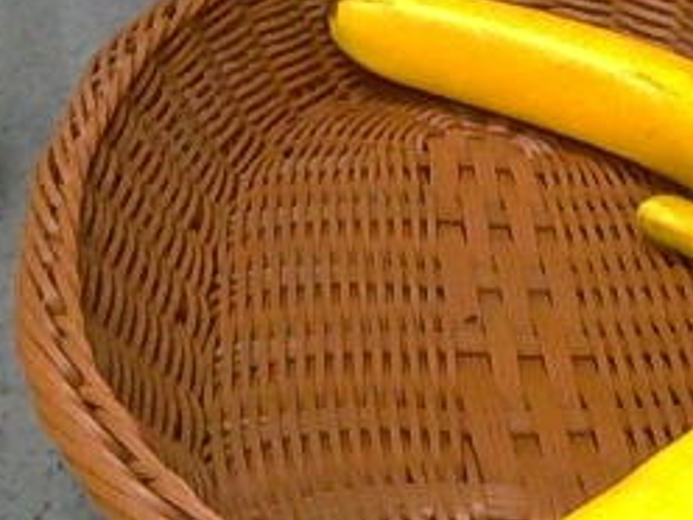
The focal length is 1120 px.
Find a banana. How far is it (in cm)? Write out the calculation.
Pixel: (618, 93)
Opposite edges: (561, 132), (603, 29)
Size in pixels = √((603 - 561)² + (132 - 29)²) = 111 px
True size ≈ 3.9 cm
Distance = focal length · true size / size in pixels = 1120 · 3.9 / 111 = 39.4 cm
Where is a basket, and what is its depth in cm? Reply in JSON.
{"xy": [353, 325], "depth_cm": 32.5}
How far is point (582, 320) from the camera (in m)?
0.328
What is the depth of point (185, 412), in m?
0.291
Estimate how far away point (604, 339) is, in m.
0.322
